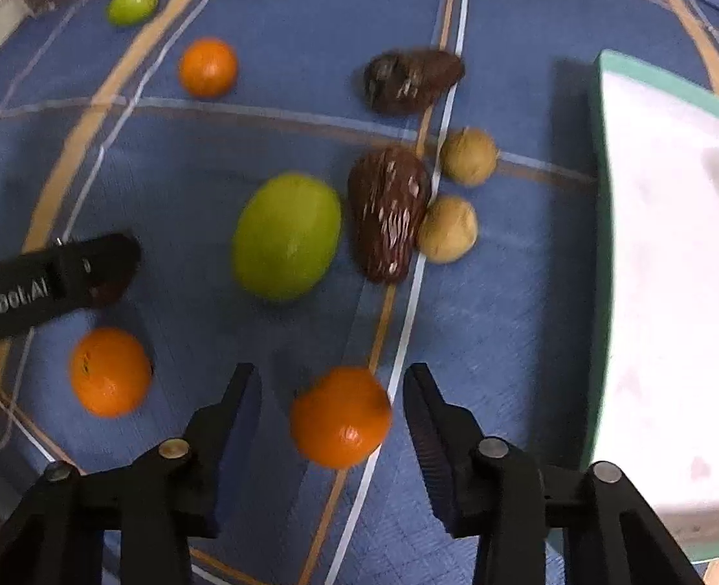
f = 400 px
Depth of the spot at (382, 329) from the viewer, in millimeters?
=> Approx. 155 mm.
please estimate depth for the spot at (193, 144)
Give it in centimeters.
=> Approx. 19.2 cm.
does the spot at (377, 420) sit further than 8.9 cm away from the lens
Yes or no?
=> Yes.
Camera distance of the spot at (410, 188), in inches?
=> Approx. 5.6 in.
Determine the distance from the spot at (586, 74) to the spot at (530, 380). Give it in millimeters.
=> Approx. 176 mm.
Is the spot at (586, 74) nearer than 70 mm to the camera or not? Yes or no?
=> No.
